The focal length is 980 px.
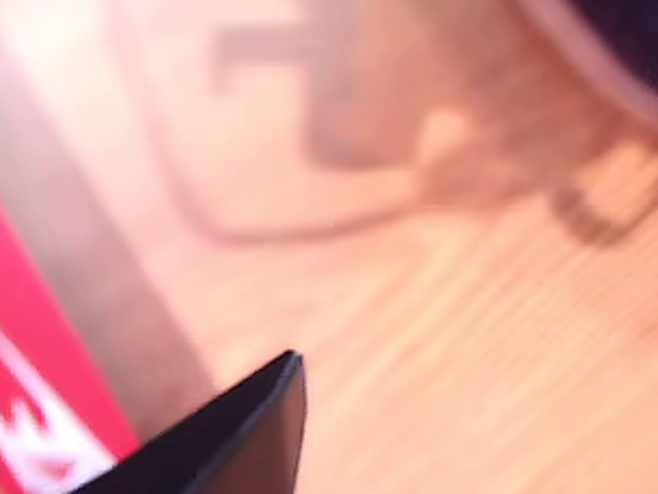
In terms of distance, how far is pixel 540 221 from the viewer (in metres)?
0.299

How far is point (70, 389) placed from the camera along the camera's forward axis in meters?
0.247

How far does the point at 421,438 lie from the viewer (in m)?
0.303

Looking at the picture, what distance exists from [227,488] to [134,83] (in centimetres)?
22.9

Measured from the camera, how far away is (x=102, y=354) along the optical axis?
316mm

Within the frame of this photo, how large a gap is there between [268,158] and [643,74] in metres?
0.119

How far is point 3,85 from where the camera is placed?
12.63 inches

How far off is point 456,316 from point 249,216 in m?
0.071

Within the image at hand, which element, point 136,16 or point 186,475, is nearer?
point 186,475

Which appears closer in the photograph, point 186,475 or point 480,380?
point 186,475

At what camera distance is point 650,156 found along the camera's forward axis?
0.295 meters

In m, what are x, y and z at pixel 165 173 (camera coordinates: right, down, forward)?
(-0.050, -0.023, 0.314)

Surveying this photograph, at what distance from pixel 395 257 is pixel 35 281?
10.2 centimetres

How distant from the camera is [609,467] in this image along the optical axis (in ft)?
0.971

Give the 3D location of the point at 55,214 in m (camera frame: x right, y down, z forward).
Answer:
(-0.082, -0.011, 0.318)

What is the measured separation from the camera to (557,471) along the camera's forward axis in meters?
0.298

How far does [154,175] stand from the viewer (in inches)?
12.39

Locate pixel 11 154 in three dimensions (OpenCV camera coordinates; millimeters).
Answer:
(-96, -29, 320)

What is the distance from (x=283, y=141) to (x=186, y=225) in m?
0.039

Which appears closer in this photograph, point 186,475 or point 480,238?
point 186,475

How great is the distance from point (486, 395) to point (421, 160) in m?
0.075
